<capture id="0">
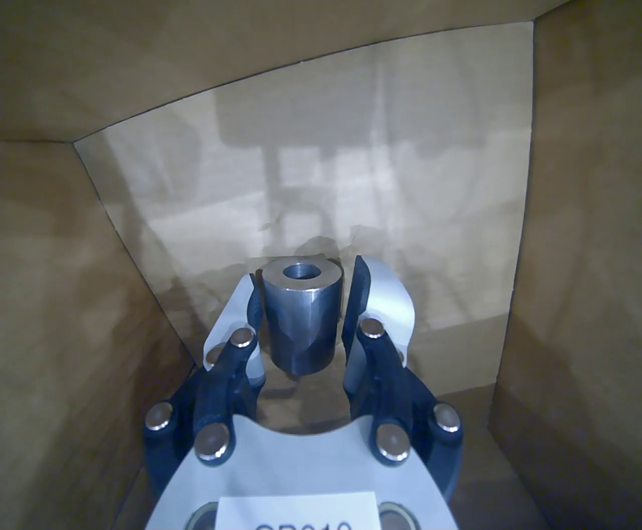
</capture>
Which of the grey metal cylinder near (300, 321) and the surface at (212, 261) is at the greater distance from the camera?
surface at (212, 261)
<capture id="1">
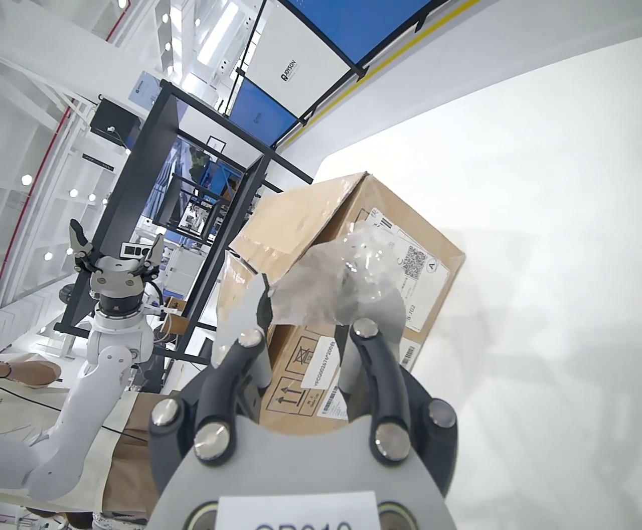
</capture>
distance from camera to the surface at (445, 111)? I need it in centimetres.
37.6
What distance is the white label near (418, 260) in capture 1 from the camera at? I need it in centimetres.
23.2
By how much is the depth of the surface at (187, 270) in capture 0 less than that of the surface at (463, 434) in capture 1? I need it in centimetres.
6.1
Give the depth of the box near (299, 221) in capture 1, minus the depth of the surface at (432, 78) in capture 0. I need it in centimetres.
12.7
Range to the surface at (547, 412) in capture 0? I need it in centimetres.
13.7
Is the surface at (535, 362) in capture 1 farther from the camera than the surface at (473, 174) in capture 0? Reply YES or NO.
YES
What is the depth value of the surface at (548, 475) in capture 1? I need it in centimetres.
14.8
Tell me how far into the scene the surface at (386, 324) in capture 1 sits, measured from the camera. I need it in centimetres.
10.2
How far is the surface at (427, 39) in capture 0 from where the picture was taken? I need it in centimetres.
10.1
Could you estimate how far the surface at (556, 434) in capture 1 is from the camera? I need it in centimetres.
15.3
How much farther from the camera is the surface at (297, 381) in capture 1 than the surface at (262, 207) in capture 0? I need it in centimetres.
7.6
